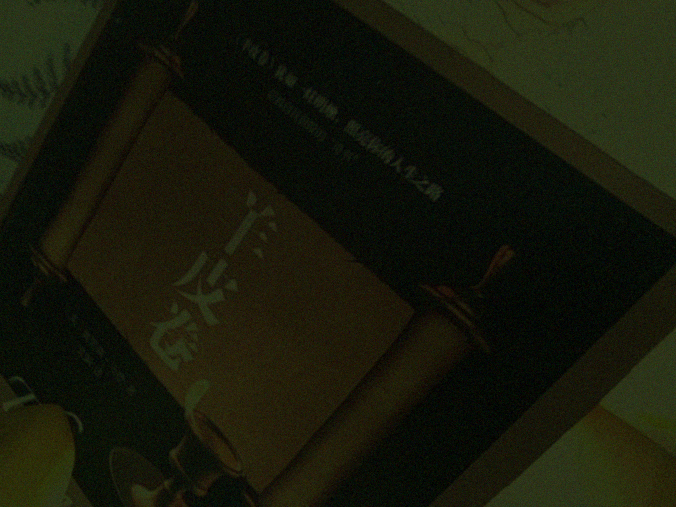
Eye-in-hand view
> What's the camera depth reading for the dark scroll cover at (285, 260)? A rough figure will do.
I'd estimate 11 centimetres.
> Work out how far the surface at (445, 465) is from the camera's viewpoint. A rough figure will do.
The depth is 10 centimetres.
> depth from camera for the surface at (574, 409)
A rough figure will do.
Somewhere near 9 centimetres.
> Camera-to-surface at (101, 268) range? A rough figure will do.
About 13 centimetres.
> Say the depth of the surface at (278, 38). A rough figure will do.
The surface at (278, 38) sits about 11 centimetres away.
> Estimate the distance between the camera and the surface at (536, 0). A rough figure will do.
I'd say 11 centimetres.
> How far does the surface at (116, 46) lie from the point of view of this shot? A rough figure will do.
Around 13 centimetres.
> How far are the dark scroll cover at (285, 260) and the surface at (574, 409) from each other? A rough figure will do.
Close to 6 centimetres.
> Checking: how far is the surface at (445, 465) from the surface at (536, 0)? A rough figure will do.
Somewhere around 10 centimetres.
